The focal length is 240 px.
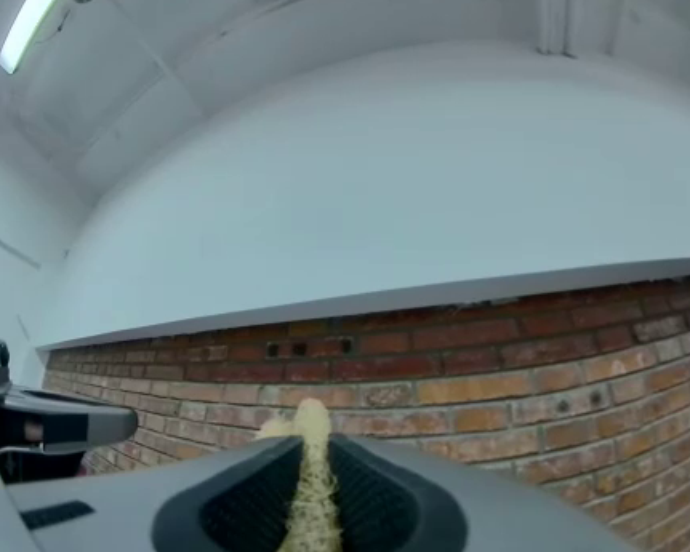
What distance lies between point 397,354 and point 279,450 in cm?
44.4

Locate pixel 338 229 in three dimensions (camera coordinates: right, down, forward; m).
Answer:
(-0.013, -0.102, 0.530)

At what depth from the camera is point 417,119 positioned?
2.290ft

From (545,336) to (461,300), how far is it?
209 mm

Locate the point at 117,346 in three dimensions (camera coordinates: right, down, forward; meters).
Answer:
(-0.999, 0.279, 0.768)

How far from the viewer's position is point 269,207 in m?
0.645

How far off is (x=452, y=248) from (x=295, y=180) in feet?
1.547

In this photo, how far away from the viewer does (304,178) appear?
0.668 meters

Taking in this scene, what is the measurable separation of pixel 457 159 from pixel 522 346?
17.81 inches

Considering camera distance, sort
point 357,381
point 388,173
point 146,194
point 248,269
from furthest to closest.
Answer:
point 146,194 → point 388,173 → point 248,269 → point 357,381

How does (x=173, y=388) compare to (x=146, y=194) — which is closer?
(x=173, y=388)

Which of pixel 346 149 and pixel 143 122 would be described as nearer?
pixel 346 149

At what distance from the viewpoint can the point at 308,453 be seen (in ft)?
0.309

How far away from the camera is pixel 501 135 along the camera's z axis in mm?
576

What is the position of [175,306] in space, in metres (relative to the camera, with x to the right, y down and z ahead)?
(-0.457, 0.071, 0.558)

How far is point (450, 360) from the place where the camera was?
18.04 inches

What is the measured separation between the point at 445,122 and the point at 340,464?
0.843m

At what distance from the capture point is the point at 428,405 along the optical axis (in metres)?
0.423

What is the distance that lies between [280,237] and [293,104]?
34.37 inches

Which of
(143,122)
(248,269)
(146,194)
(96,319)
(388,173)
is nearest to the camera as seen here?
(248,269)

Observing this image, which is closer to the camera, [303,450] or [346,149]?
[303,450]

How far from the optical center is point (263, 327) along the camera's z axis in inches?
24.20

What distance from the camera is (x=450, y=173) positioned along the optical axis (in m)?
0.538
